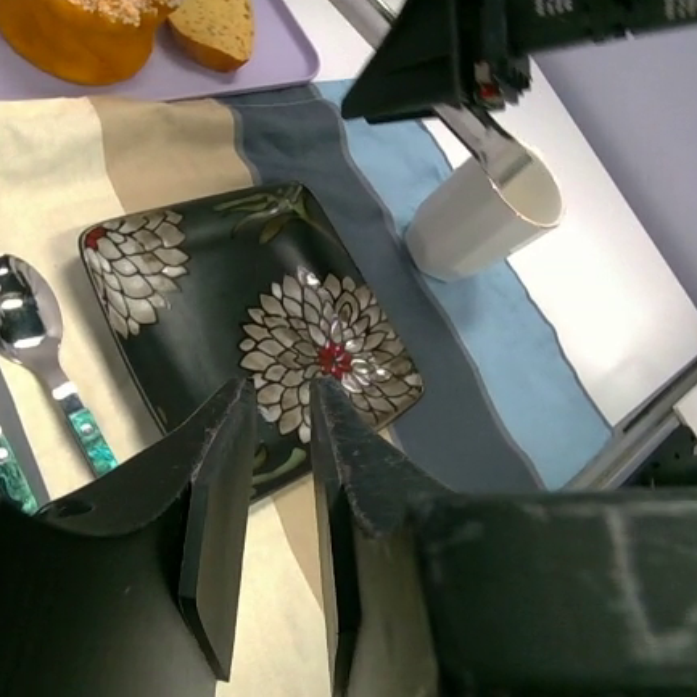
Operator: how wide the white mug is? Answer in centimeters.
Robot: 7.7
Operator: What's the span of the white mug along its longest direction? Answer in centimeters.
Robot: 12.4
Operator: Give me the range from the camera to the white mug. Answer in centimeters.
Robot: 46.1
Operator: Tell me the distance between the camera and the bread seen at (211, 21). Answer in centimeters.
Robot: 50.3
